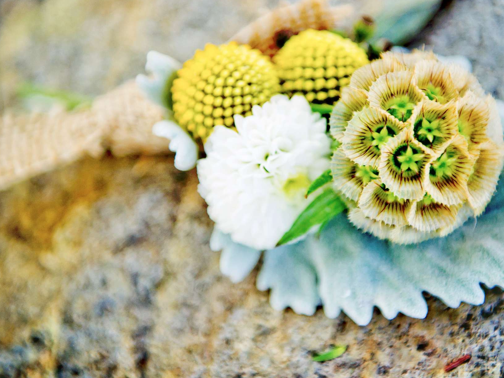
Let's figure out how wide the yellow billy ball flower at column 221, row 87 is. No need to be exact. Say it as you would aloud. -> Twenty-six millimetres.
